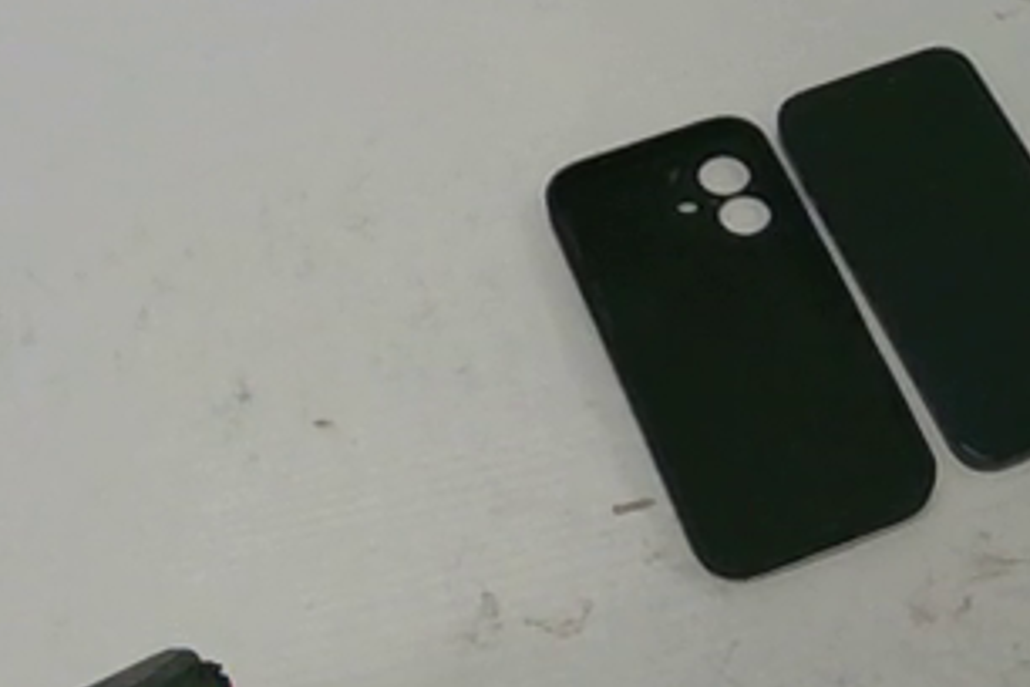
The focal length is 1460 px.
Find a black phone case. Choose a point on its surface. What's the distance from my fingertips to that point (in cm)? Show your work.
Where the fingertips would meet: at (662, 685), depth ≈ 14.9 cm
Black phone case: at (785, 436), depth ≈ 43.6 cm
Ahead = object depth - fingertip depth = 43.6 - 14.9 = 28.7 cm
Right of the fingertips ≈ 2.7 cm
Down from the fingertips ≈ -4.2 cm
Distance = sqrt(ahead^2 + right^2 + down^2) = sqrt(28.7^2 + 2.7^2 + (-4.2)^2) = 29.1 cm
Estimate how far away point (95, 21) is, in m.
0.506
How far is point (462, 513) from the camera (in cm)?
42.8
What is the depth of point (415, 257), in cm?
46.6
